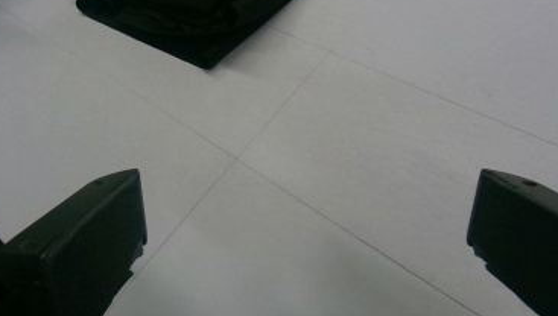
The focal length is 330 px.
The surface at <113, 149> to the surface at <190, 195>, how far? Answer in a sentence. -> The straight-line distance between the surface at <113, 149> and the surface at <190, 195> is 6.1 centimeters.
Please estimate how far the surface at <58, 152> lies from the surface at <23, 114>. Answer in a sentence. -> The surface at <23, 114> lies at a distance from the surface at <58, 152> of about 4.9 centimeters.
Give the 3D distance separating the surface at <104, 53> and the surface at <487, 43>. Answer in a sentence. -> The surface at <104, 53> and the surface at <487, 43> sit about 25.3 centimeters from each other.
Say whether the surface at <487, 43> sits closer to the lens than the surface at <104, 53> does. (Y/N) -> Y
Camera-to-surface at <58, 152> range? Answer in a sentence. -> Seen from the camera, the surface at <58, 152> lies at a depth of 19.7 centimeters.
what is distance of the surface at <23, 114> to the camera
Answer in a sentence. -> The surface at <23, 114> has a depth from the camera of 21.7 centimeters.
